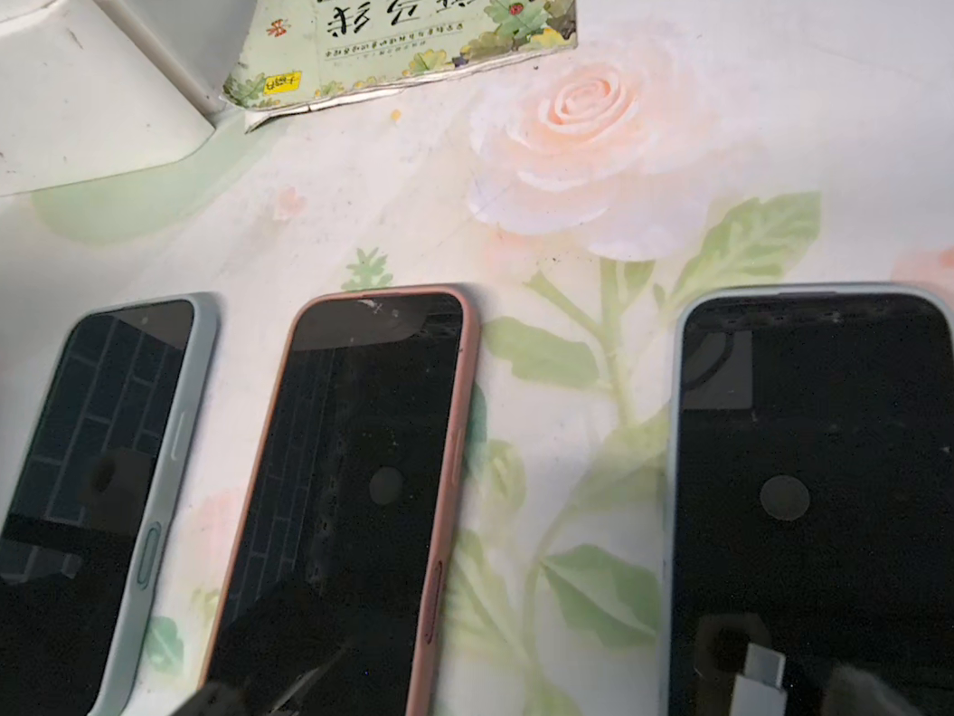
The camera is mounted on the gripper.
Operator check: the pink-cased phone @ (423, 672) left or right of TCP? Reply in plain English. To grasp the pink-cased phone @ (423, 672), the jaws have to slide left.
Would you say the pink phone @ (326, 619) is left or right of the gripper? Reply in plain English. To reach the pink phone @ (326, 619), the hand has to go left.
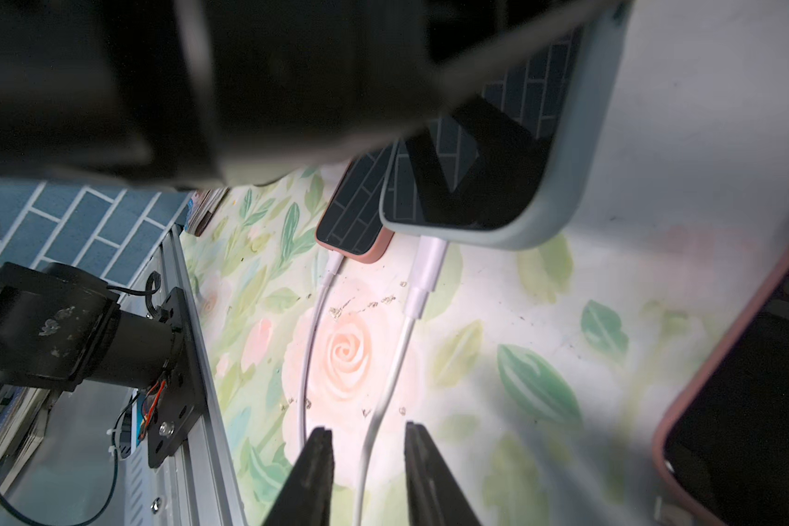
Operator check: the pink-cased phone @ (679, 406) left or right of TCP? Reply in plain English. To grasp the pink-cased phone @ (679, 406), the jaws have to slide right.
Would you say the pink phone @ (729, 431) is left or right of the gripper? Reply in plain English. To reach the pink phone @ (729, 431), the hand has to go right.
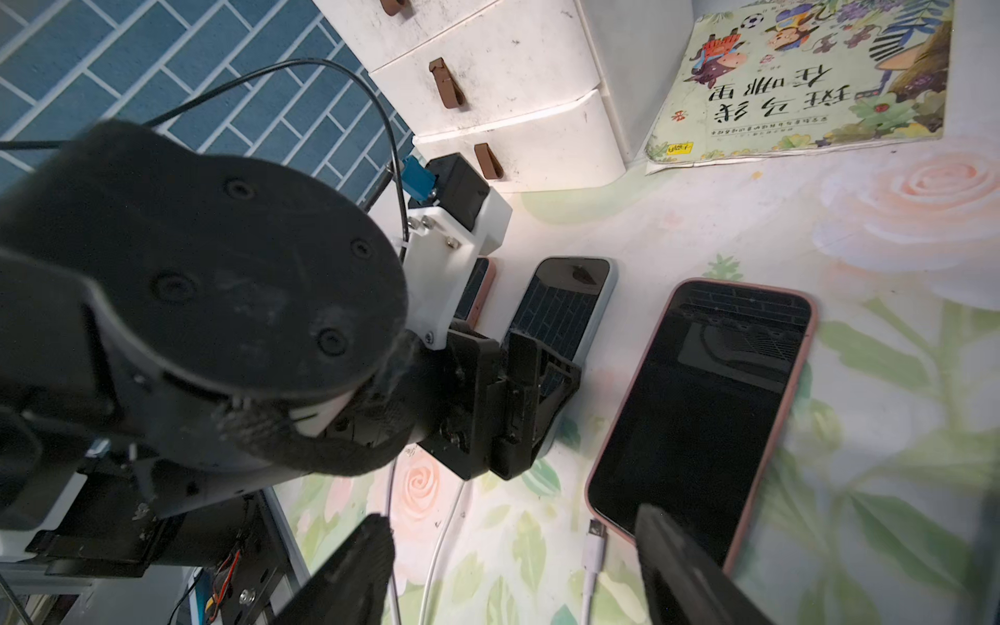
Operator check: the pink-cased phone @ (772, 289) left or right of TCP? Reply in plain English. To grasp the pink-cased phone @ (772, 289), the jaws have to slide right.
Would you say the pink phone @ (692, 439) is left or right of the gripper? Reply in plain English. To reach the pink phone @ (692, 439), the hand has to go right.
